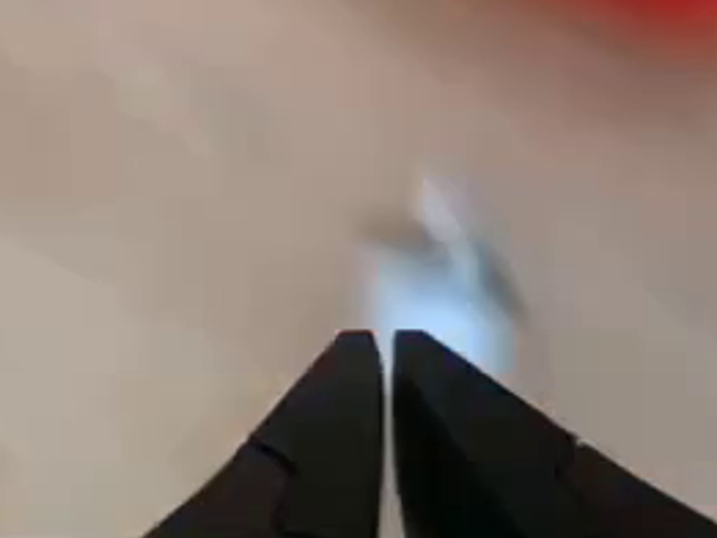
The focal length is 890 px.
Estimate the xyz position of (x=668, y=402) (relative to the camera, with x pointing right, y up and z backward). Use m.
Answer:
(0.074, -0.032, -0.222)

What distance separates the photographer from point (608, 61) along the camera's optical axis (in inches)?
9.15

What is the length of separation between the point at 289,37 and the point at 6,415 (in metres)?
0.123

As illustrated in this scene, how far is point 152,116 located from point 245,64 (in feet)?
0.094

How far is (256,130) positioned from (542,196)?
75 millimetres

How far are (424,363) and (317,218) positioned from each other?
137 millimetres

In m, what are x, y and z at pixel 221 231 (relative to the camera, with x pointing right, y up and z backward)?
(-0.036, 0.010, -0.229)

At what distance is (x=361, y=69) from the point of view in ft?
0.767

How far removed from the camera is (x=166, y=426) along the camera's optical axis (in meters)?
0.224

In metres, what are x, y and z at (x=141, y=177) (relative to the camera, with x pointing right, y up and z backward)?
(-0.058, 0.024, -0.232)

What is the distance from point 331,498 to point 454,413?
2.0 cm

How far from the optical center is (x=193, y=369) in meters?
0.225

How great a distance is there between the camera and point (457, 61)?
23.3 centimetres

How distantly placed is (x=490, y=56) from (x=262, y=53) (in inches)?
2.37

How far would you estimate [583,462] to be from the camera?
0.073 meters

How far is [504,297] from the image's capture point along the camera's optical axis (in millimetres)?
226

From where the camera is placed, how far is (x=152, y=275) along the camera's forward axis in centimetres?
22.8

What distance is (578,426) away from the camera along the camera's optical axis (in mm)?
222
